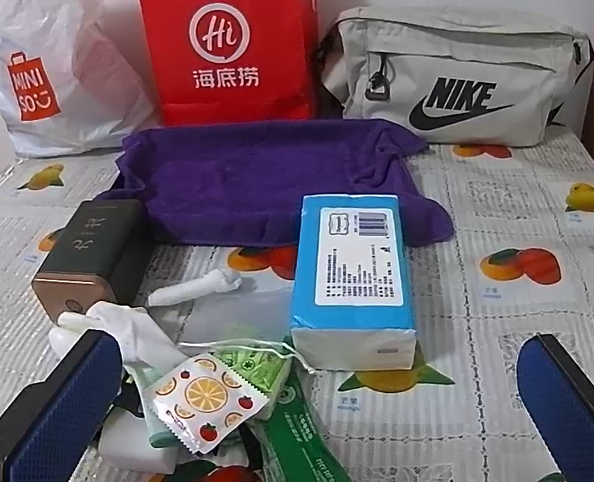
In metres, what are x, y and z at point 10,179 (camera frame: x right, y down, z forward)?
(-0.451, -0.086, 0.632)

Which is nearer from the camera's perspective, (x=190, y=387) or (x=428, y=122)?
(x=190, y=387)

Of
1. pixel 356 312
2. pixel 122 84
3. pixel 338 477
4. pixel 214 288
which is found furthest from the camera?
pixel 122 84

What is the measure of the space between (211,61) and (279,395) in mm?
466

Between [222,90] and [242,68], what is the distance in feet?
0.154

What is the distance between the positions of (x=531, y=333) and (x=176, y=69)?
559 mm

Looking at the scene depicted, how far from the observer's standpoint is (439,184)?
0.545 meters

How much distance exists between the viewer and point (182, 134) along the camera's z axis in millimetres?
625

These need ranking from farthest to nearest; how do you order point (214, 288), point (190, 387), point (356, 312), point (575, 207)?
point (575, 207) > point (214, 288) > point (356, 312) > point (190, 387)

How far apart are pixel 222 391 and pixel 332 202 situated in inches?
7.96

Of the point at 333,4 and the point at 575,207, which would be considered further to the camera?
the point at 333,4

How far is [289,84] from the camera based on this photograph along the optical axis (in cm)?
61.1

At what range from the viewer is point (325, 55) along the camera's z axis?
653 mm

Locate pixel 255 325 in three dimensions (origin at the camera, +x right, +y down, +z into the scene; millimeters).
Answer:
(-36, 73, 400)

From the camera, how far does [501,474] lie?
271 millimetres

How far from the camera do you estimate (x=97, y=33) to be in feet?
1.888

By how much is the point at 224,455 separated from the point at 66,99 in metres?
0.512

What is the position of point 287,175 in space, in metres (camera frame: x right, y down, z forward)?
(-0.012, -0.081, 0.572)

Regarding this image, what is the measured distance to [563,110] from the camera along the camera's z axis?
704 mm

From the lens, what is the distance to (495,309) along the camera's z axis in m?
0.388

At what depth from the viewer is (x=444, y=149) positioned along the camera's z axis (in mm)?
609

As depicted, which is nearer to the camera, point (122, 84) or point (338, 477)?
point (338, 477)

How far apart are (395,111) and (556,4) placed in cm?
34.8
